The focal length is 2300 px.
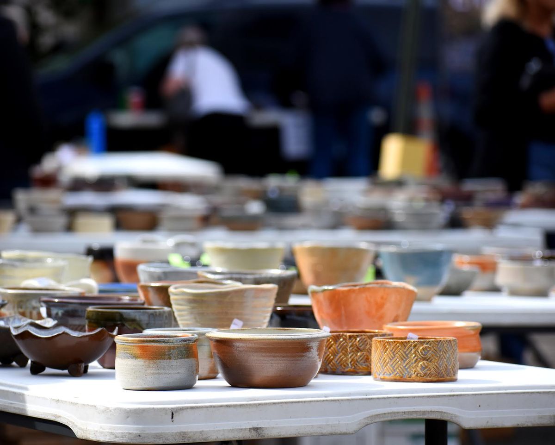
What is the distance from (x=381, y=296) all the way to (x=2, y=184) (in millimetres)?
7285

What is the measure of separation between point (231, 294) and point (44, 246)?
3985 mm

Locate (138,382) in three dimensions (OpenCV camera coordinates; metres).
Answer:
(-0.19, 0.22, 3.12)

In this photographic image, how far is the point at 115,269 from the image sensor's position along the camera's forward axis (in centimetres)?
563

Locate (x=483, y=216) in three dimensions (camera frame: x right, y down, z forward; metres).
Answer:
(0.77, -0.02, 8.62)

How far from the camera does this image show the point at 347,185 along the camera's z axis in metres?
12.7

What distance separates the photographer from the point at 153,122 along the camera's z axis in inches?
810

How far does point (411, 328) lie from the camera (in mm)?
3709

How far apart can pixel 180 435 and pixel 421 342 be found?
2.04 ft

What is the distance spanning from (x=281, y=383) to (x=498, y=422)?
302 mm

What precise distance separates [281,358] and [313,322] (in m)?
0.83

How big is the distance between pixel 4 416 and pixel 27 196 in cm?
629

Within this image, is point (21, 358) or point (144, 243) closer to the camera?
point (21, 358)

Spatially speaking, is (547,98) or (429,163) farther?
(429,163)

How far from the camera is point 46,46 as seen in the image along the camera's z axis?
3092 centimetres

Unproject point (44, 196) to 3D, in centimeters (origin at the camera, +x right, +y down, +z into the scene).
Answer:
(-96, -11, 952)

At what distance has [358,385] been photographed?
3.24m

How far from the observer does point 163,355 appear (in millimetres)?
3135

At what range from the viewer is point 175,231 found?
8.42 m

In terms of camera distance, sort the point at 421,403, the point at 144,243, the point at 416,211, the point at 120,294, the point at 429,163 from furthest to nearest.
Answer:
the point at 429,163, the point at 416,211, the point at 144,243, the point at 120,294, the point at 421,403

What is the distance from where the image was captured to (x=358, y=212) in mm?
8453

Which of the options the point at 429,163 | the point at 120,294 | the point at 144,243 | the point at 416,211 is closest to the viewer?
the point at 120,294
